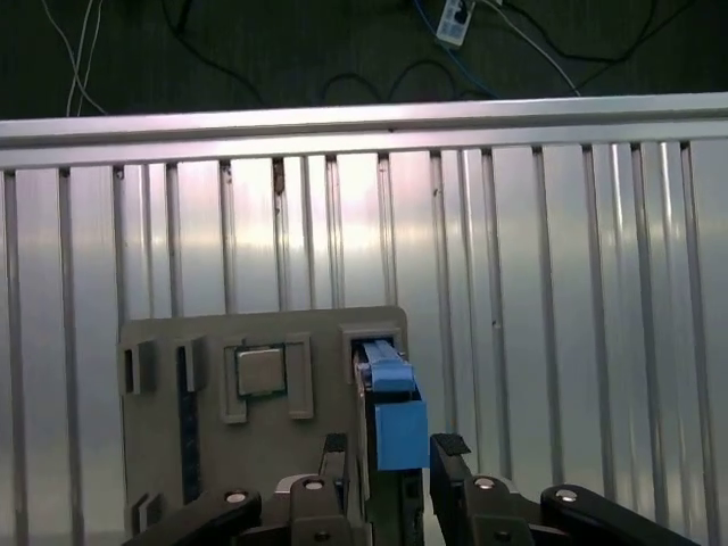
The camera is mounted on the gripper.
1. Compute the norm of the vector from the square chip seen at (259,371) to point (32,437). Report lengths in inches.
7.0
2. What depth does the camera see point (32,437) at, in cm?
32.6
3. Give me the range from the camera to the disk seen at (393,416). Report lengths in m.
0.178
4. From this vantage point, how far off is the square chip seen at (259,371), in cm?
31.7
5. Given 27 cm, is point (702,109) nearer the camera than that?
no
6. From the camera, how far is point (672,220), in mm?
348
